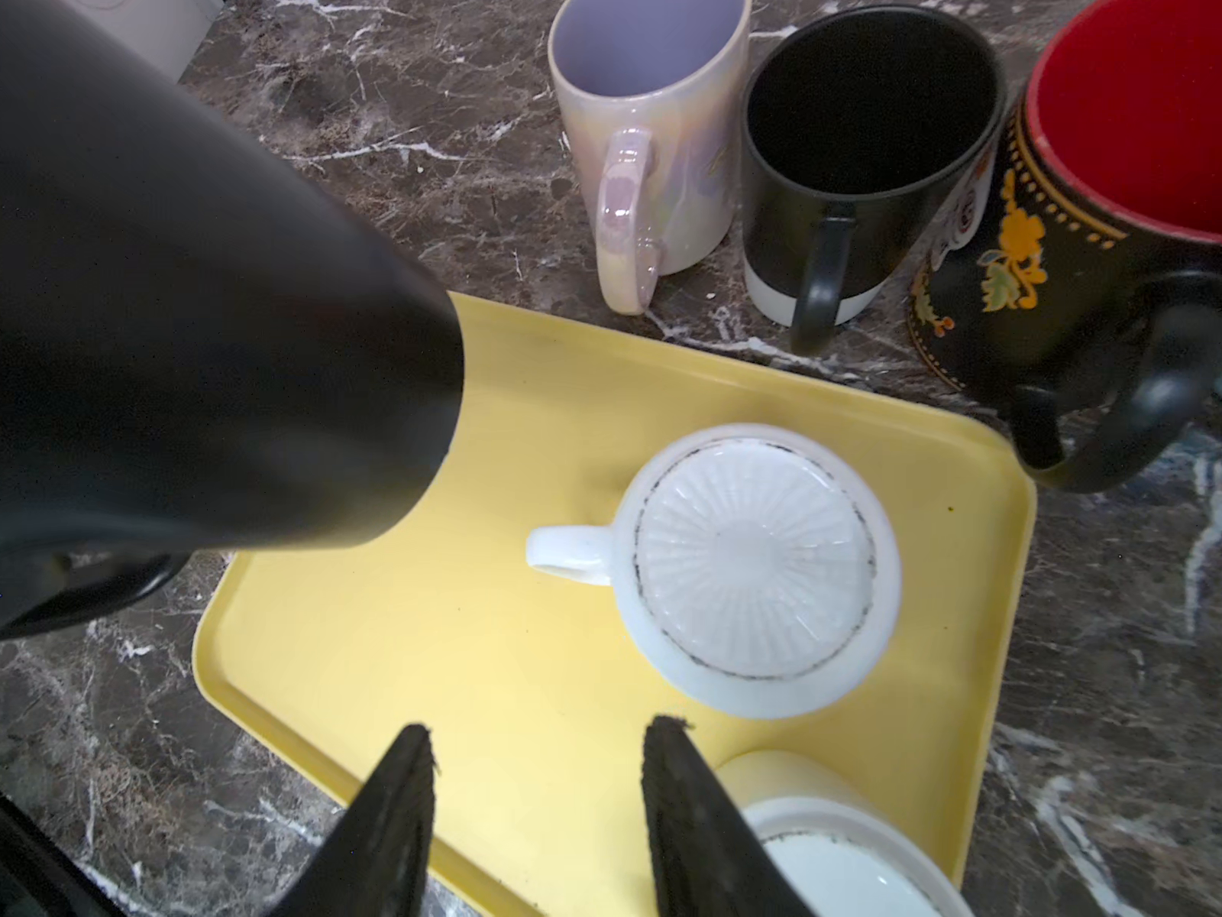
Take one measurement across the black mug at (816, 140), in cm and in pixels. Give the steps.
Real size ≈ 8.7 cm
Edges: (747, 90), (928, 223)
Size in pixels = √((928 − 747)² + (223 − 90)²) = 225 px
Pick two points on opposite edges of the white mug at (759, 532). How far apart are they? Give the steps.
Real size ≈ 8.9 cm
Edges: (650, 662), (828, 450)
Size in pixels = √((828 − 650)² + (662 − 450)²) = 277 px
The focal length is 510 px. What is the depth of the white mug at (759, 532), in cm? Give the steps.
Distance = focal length × real size ÷ size in pixels = 510 × 8.9 ÷ 277 = 16.4 cm
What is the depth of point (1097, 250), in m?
0.158
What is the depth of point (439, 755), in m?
0.262
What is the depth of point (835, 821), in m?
0.149
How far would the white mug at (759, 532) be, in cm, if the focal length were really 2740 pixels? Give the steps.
Distance = focal length × real size ÷ size in pixels = 2740 × 8.9 ÷ 277 = 88.0 cm
